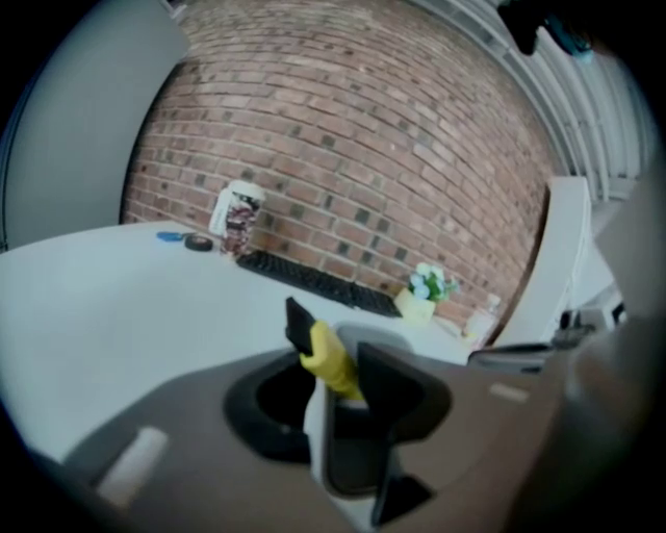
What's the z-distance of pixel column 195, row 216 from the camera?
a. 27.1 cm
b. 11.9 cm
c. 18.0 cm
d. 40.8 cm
d.
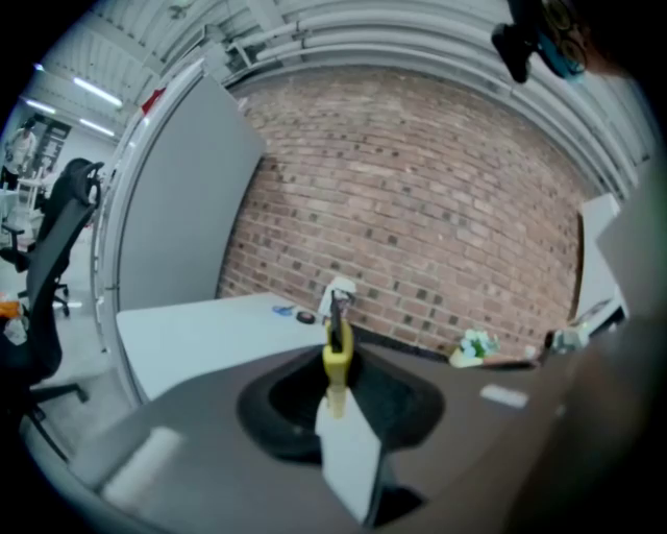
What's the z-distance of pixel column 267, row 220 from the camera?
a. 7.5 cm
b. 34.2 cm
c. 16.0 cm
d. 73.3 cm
d.
